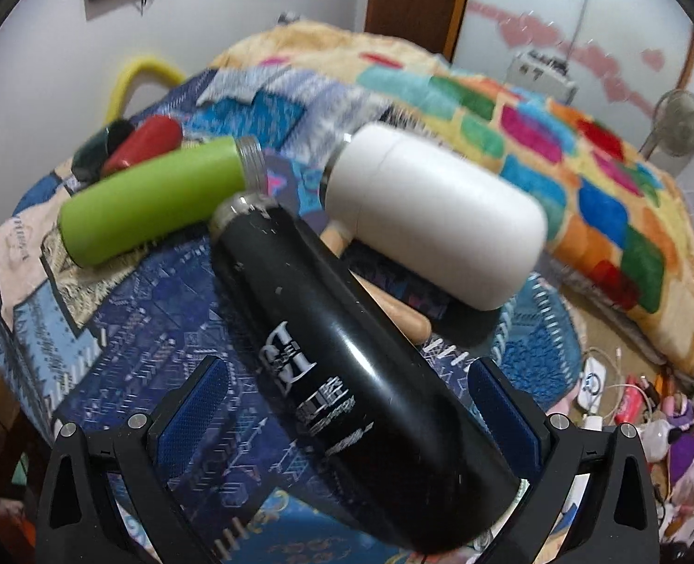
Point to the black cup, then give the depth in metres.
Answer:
(355, 368), 0.104 metres

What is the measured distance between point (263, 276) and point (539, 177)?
1.646 feet

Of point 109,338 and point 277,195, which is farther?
point 277,195

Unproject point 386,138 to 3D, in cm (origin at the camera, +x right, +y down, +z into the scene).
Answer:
(2.4, -8.8, 16.0)

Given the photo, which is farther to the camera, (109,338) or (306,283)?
(109,338)

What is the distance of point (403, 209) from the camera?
15.5 centimetres

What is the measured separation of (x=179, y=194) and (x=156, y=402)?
0.144m

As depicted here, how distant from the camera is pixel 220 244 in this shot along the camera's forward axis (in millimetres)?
138

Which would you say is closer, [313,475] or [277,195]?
[313,475]

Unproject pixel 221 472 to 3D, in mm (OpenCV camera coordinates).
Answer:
(-69, 105, 122)

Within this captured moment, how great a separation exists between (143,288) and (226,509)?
163mm

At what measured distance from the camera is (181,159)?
177mm

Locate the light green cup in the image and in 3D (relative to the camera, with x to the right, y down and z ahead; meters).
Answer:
(150,201), at (-0.144, -0.059, 0.170)

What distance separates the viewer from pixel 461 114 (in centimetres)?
42.7

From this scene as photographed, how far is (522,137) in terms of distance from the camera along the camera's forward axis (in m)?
0.441

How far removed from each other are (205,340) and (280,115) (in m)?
0.408

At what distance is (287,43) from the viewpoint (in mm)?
549

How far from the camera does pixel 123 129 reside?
0.228 meters

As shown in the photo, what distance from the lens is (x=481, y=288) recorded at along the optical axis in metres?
0.157
